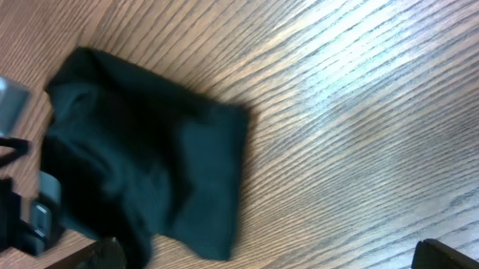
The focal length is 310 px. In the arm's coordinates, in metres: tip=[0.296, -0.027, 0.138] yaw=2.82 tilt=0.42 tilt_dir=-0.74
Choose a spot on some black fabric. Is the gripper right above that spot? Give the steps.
Black fabric: pixel (142, 144)
Where the gripper would land: (344, 140)
Error right in the picture ≈ -0.174 m
Error up in the picture ≈ -0.018 m
Picture right, in the arm's axes = (cos(yaw), sin(yaw)) = (cos(2.82), sin(2.82)) = (-0.949, 0.316)
Picture up, in the arm's axes = (-sin(yaw), cos(yaw)) = (-0.316, -0.949)
Move = error right · picture right + error up · picture up = -0.174 · (-0.949, 0.316) + (-0.018) · (-0.316, -0.949) = (0.171, -0.038) m
New position = tip + move = (0.296, -0.027) + (0.171, -0.038) = (0.467, -0.065) m
Distance to move = √(0.171² + (-0.038)²) = 0.175 m
Lined up (within 0.02 m)? 0.175 ≥ 0.02, so no
